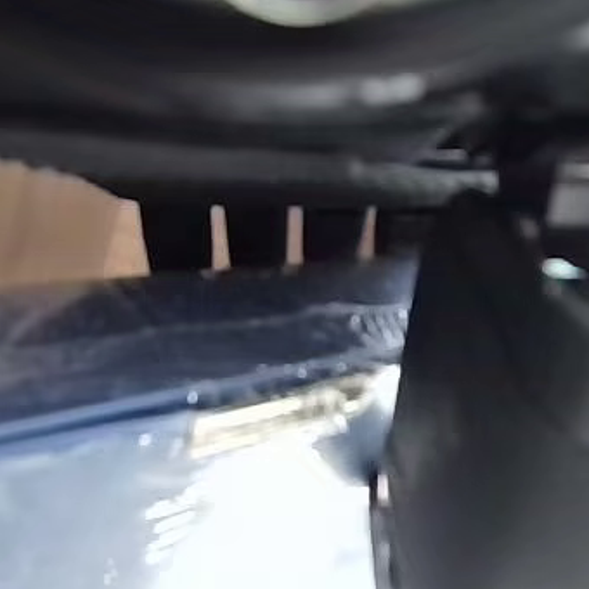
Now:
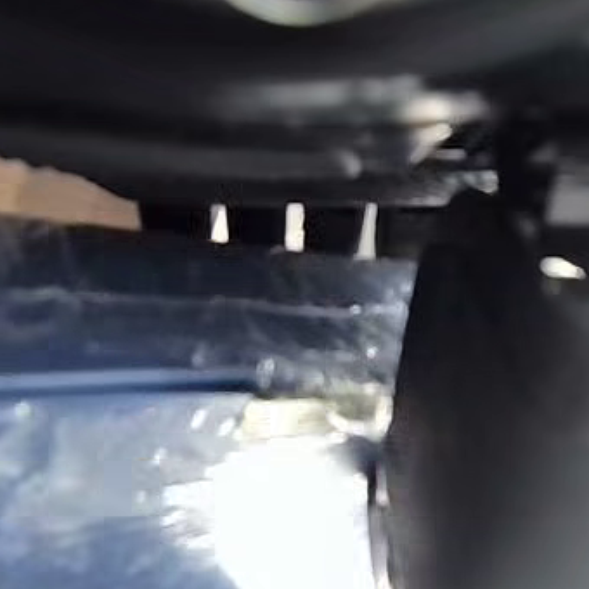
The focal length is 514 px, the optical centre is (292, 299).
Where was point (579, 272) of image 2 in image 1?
moved
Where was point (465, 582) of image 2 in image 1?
on the gripper
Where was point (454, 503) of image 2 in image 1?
on the gripper
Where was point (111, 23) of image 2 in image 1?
on the gripper
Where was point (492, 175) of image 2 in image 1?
on the gripper
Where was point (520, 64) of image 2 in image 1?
on the gripper
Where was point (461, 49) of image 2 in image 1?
on the gripper
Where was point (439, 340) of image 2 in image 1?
on the gripper
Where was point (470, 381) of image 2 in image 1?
on the gripper
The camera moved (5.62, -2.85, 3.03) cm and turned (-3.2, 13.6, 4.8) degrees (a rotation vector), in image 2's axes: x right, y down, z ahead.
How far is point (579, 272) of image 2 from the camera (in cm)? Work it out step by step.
Match in image 1: it moved, so can't triangulate
Depth: about 5.1 cm
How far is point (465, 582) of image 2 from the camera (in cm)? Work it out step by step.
Match in image 1: it moves with the camera, so can't triangulate
Depth: about 6.6 cm
